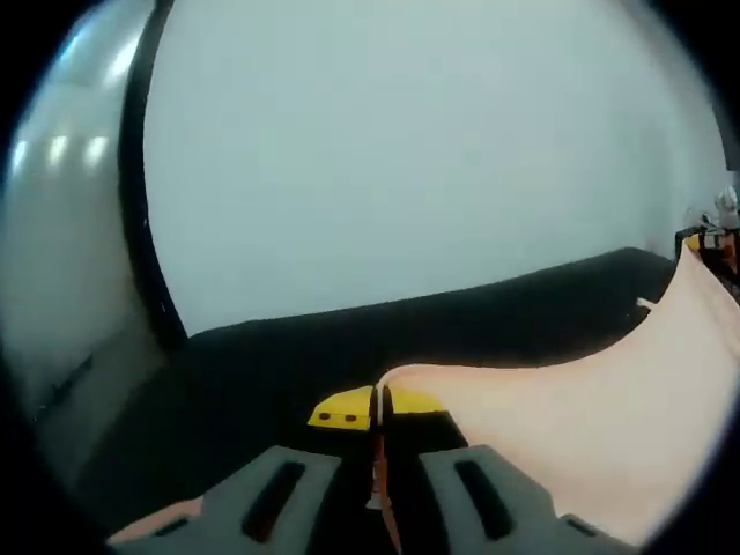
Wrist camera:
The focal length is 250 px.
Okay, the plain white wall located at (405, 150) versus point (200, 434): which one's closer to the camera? point (200, 434)
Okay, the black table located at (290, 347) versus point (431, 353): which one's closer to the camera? point (431, 353)
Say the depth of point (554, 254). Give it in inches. 16 inches
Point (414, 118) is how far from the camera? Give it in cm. 32 centimeters
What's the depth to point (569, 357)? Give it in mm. 191 millimeters
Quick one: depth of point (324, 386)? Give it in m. 0.23 meters
